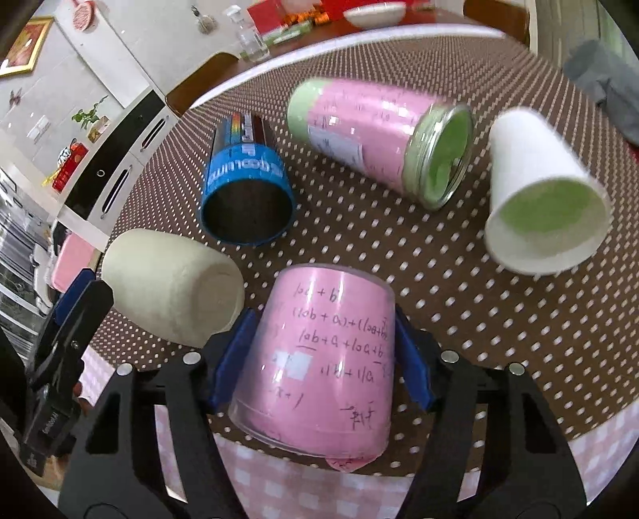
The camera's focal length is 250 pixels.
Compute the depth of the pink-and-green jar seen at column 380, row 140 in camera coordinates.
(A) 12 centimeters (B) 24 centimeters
A
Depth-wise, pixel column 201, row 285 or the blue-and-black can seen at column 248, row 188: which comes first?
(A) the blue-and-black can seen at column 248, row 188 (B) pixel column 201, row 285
B
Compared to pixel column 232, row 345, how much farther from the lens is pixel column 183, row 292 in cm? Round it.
3 centimeters
